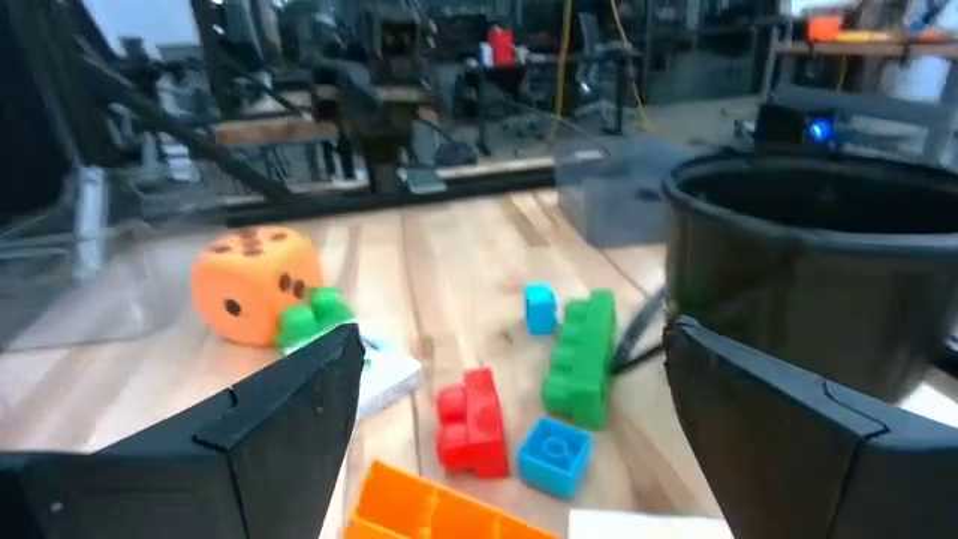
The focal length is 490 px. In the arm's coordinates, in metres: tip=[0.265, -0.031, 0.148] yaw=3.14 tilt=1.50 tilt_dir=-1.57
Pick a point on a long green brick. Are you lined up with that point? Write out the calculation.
Long green brick: at (577, 379)
Going straight down, the gripper lands: below the picture
Gap right in the picture ≈ 0.039 m
Gap up in the picture ≈ 0.157 m
Picture right, in the arm's axes = (cos(yaw), sin(yaw)) = (cos(3.14), sin(3.14)) = (-1.000, 0.002)
Picture up, in the arm's axes = (-sin(yaw), cos(yaw)) = (-0.002, -1.000)
Move = gap right * picture right + gap up * picture up = 0.039 * (-1.000, 0.002) + 0.157 * (-0.002, -1.000) = (-0.039, -0.157) m
New position = tip + move = (0.265, -0.031) + (-0.039, -0.157) = (0.226, -0.188) m
Distance to move = sqrt((-0.039)^2 + (-0.157)^2) = 0.162 m
Lined up (within 0.02 m)? 0.162 >= 0.02, so no
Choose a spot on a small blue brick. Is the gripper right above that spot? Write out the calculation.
Small blue brick: at (557, 446)
Going straight down, the gripper lands: below the picture
Gap right in the picture ≈ 0.020 m
Gap up in the picture ≈ 0.115 m
Picture right, in the arm's axes = (cos(yaw), sin(yaw)) = (cos(3.14), sin(3.14)) = (-1.000, 0.002)
Picture up, in the arm's axes = (-sin(yaw), cos(yaw)) = (-0.002, -1.000)
Move = gap right * picture right + gap up * picture up = 0.020 * (-1.000, 0.002) + 0.115 * (-0.002, -1.000) = (-0.020, -0.115) m
New position = tip + move = (0.265, -0.031) + (-0.020, -0.115) = (0.245, -0.146) m
Distance to move = sqrt((-0.020)^2 + (-0.115)^2) = 0.117 m
Lined up (within 0.02 m)? 0.117 >= 0.02, so no
